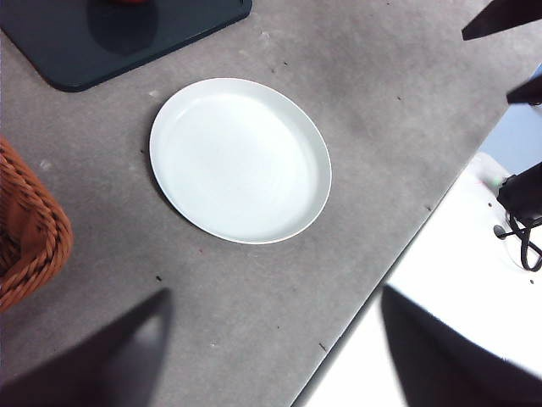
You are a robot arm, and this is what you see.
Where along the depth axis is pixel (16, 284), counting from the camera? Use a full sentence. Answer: Along the camera's viewing axis, pixel (16, 284) is 23.5 cm out.
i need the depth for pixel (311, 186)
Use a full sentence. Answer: Pixel (311, 186) sits 41.1 cm from the camera.
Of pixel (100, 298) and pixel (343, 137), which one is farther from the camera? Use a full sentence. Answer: Between pixel (343, 137) and pixel (100, 298), the object deeper in the scene is pixel (343, 137).
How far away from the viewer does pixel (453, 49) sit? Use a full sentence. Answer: The estimated depth of pixel (453, 49) from the camera is 62.1 cm.
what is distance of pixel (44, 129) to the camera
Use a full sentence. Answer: Pixel (44, 129) has a depth from the camera of 34.0 cm.
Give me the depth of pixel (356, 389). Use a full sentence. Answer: The distance between the lens and pixel (356, 389) is 34.8 cm.
